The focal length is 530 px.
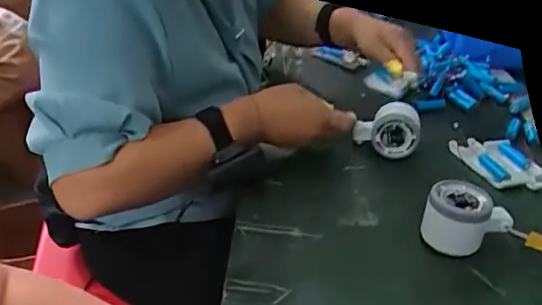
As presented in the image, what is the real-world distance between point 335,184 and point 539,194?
0.259 meters

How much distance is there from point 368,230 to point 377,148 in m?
0.191

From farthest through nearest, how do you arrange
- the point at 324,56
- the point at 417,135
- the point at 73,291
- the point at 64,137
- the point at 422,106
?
1. the point at 324,56
2. the point at 422,106
3. the point at 417,135
4. the point at 64,137
5. the point at 73,291

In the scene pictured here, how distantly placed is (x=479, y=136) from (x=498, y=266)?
1.054 ft

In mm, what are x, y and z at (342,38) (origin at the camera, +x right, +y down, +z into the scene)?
(145, -230, 1078)

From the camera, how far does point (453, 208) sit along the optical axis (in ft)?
1.779

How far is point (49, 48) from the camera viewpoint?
581 millimetres

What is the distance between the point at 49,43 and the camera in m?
0.567

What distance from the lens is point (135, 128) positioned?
22.43 inches

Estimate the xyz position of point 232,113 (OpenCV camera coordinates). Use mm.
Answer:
(-49, -50, 674)

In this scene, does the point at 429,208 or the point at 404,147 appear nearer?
the point at 429,208

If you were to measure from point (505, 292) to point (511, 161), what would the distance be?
28.9cm

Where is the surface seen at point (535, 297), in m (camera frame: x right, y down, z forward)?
(0.246, 0.135, 0.495)

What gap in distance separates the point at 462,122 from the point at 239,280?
20.88 inches

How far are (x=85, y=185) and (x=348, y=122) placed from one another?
348mm

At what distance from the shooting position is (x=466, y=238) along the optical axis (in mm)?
544

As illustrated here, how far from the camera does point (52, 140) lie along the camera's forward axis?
0.545 metres

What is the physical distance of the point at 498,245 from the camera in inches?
22.60

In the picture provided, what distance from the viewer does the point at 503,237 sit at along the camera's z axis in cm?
58.0

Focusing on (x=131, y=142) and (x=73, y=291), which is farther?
(x=131, y=142)

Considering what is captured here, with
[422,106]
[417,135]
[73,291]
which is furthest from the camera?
[422,106]

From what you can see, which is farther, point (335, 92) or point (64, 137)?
point (335, 92)

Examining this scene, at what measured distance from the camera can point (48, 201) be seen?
82.1cm
